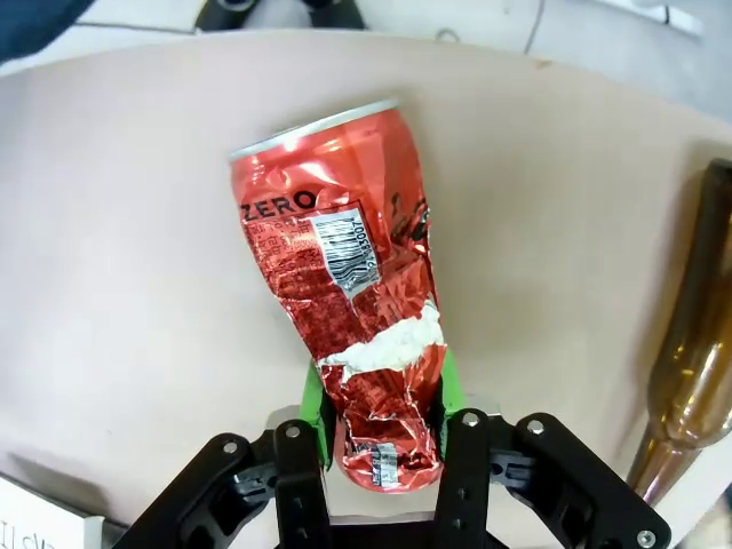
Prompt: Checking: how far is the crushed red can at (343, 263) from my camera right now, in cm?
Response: 10.1 centimetres

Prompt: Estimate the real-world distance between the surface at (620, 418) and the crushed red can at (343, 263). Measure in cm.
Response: 17.5 centimetres

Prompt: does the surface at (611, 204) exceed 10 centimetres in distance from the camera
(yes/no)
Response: yes

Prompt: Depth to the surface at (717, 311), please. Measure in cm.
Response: 12.5 centimetres

